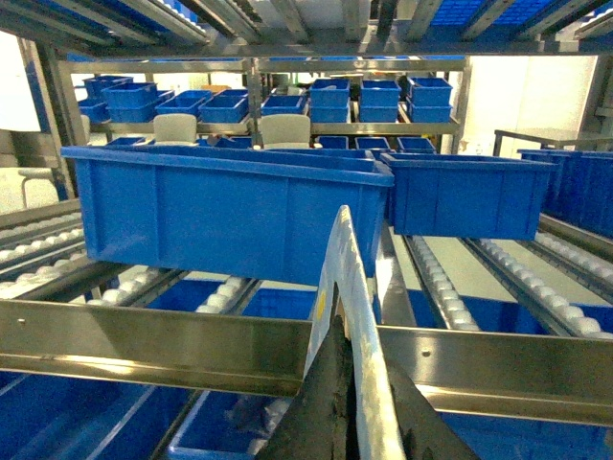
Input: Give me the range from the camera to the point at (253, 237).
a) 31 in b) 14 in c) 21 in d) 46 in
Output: c) 21 in
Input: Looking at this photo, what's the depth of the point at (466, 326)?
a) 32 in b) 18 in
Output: b) 18 in
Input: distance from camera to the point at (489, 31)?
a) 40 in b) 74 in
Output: a) 40 in
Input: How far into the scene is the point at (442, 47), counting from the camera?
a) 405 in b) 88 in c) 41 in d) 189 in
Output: c) 41 in
